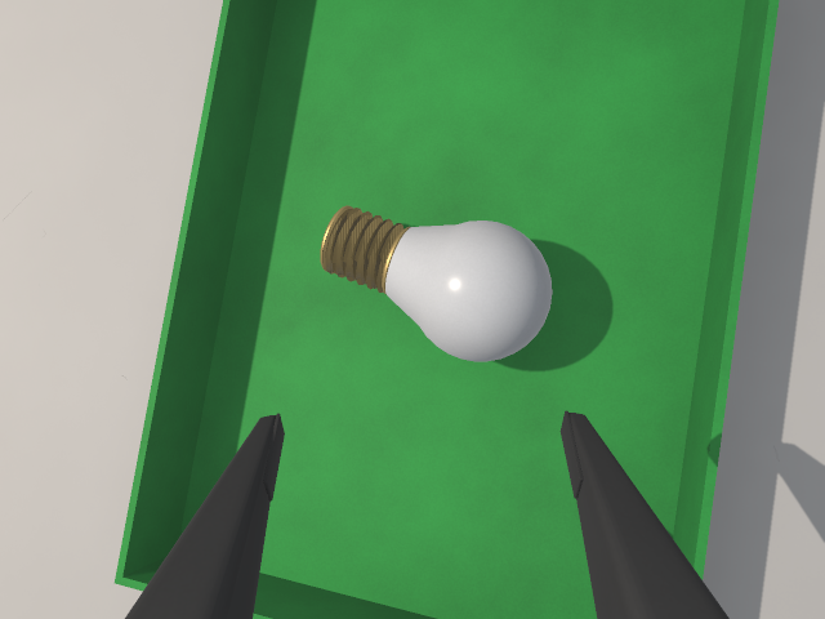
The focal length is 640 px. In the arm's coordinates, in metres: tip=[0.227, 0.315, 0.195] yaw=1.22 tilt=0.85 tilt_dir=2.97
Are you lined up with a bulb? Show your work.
Bulb: at (447, 279)
Going straight down, the gripper lands at: (474, 401)
Error right in the picture ≈ -0.002 m
Error up in the picture ≈ 0.040 m
Picture right, in the arm's axes = (cos(yaw), sin(yaw)) = (cos(1.22), sin(1.22)) = (0.344, 0.939)
Picture up, in the arm's axes = (-sin(yaw), cos(yaw)) = (-0.939, 0.344)
Move = error right * picture right + error up * picture up = -0.002 * (0.344, 0.939) + 0.040 * (-0.939, 0.344) = (-0.038, 0.012) m
New position = tip + move = (0.227, 0.315) + (-0.038, 0.012) = (0.189, 0.327) m
Length of the move = sqrt((-0.038)^2 + 0.012^2) = 0.040 m
Lined up (within 0.02 m)? 0.040 >= 0.02, so no
